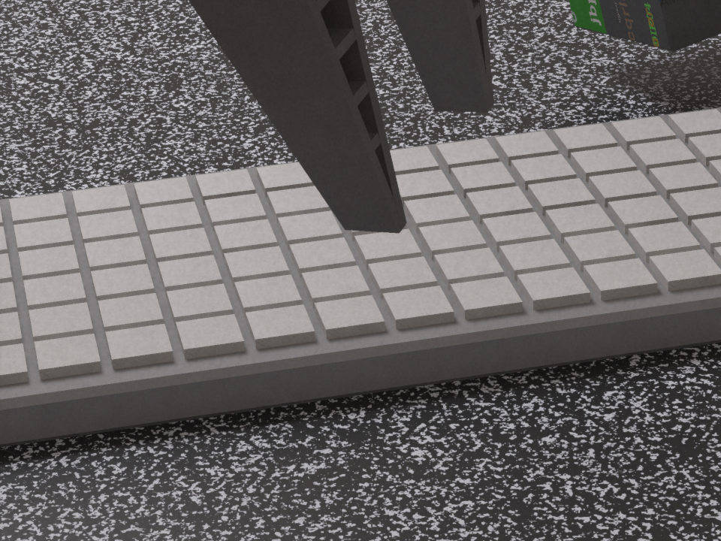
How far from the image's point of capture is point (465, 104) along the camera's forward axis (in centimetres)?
51.1

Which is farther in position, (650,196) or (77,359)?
(650,196)

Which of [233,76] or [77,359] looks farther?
[233,76]

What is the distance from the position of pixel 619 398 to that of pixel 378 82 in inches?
9.43

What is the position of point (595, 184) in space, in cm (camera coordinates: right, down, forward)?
(7.0, -2.6, 67.7)

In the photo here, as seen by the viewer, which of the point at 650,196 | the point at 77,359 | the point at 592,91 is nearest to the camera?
the point at 77,359

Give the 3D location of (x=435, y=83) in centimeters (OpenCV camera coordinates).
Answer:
(1.7, -4.2, 51.1)

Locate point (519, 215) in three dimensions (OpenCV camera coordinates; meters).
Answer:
(0.046, -0.016, 0.661)

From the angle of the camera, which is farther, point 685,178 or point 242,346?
point 685,178

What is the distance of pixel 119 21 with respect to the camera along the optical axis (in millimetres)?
875

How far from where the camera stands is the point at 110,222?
2.198 ft

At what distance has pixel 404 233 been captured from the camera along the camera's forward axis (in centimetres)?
65.3

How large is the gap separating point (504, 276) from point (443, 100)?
121 mm

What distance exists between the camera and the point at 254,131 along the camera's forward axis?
77.1cm

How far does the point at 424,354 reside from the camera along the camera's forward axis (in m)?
0.601

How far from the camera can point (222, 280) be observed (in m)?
0.638

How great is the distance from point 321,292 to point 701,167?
13.5 centimetres

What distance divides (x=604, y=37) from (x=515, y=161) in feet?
0.506

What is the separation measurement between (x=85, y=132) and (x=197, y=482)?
237 millimetres

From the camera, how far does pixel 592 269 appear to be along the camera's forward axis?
0.627 meters

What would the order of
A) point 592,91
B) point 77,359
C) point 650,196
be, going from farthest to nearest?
point 592,91
point 650,196
point 77,359

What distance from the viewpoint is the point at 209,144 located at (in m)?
0.762

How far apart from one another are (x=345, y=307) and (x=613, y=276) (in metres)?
0.074
